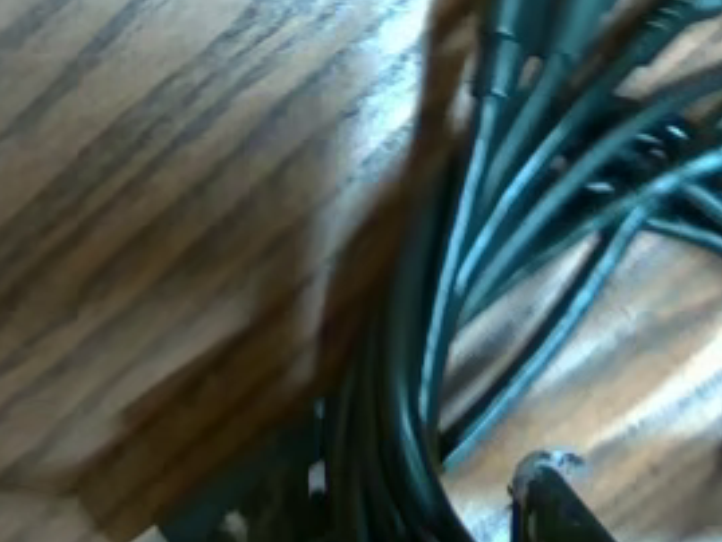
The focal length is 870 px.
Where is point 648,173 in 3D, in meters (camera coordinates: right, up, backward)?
(0.043, 0.015, -0.128)

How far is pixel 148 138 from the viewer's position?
127 mm

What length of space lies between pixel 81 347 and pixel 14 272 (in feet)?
0.047

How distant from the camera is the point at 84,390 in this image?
133 millimetres

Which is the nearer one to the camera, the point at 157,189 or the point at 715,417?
the point at 157,189

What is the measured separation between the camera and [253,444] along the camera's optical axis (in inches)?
5.45

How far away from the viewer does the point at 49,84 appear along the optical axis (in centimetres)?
12.4

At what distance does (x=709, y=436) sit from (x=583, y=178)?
0.183ft

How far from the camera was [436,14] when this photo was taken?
129mm

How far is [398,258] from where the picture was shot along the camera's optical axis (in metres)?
0.124

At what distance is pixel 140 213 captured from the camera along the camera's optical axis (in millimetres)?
129

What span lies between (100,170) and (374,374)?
49 mm

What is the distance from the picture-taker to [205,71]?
0.413ft

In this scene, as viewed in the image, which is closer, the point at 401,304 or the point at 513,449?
the point at 401,304

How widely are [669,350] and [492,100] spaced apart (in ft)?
0.181

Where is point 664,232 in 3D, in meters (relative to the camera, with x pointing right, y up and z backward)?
(0.048, 0.006, -0.136)

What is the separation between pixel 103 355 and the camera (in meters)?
0.132

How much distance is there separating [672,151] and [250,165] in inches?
2.51

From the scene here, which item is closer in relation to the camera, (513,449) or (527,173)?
(527,173)

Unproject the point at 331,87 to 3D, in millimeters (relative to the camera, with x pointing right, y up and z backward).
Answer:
(-4, 27, -129)

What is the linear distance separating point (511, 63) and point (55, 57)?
2.53 inches
